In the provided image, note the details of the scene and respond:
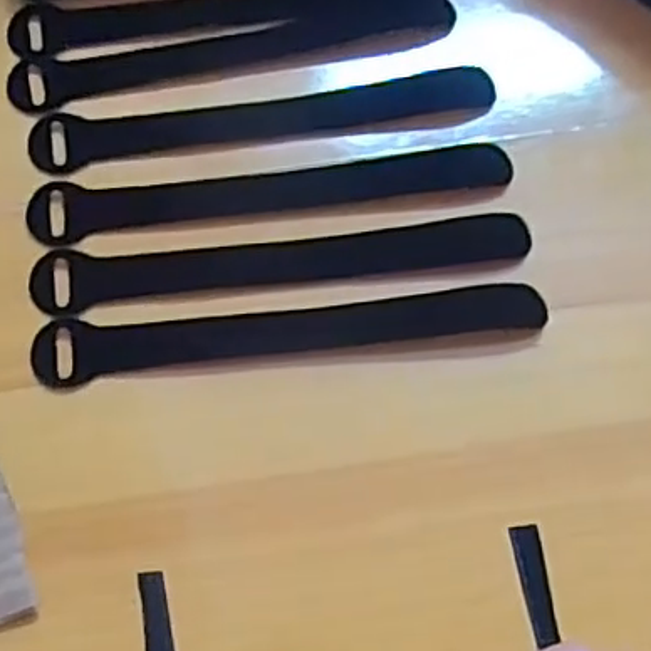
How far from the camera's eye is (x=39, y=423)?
34.6 centimetres

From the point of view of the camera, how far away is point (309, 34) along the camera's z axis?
1.401ft

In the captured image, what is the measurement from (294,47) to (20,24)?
0.398ft

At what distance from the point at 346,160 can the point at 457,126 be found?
0.050 meters

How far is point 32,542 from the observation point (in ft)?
1.077

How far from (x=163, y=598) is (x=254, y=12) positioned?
0.852ft

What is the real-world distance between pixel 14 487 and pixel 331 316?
0.138m

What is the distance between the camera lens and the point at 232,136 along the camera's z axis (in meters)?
0.412

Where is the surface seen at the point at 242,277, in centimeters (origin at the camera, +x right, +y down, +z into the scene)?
(-3.4, -2.0, 38.8)

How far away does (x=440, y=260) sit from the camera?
0.392 m

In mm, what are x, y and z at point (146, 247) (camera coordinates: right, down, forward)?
(-73, -32, 385)

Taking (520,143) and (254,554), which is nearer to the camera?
(254,554)

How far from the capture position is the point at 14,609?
1.052 ft

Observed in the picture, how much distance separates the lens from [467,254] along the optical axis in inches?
15.42

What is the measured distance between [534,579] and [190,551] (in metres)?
0.123

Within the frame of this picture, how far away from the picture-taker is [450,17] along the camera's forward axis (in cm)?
43.0

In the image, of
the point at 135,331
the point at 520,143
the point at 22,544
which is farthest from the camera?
the point at 520,143

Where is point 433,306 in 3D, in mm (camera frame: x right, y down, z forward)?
(43, -8, 384)

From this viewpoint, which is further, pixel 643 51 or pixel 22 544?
pixel 643 51

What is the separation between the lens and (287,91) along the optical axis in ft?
1.376

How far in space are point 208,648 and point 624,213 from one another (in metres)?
0.239

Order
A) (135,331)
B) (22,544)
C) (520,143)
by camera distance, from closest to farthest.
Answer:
(22,544) < (135,331) < (520,143)

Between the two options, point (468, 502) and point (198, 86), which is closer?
point (468, 502)
